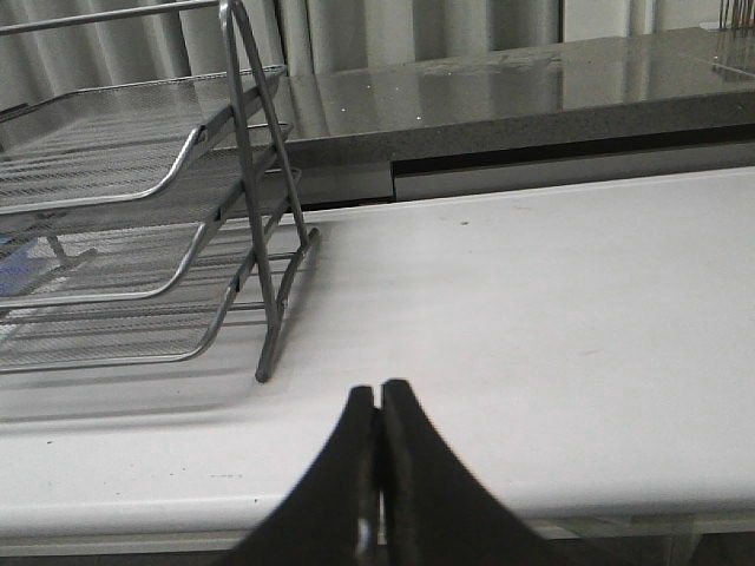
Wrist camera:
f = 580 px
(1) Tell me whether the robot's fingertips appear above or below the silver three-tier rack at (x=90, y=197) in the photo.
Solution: below
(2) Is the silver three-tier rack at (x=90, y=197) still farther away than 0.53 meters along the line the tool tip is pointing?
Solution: no
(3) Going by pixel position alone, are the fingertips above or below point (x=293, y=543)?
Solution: above
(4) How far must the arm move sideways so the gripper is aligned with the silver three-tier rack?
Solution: left 0.187 meters
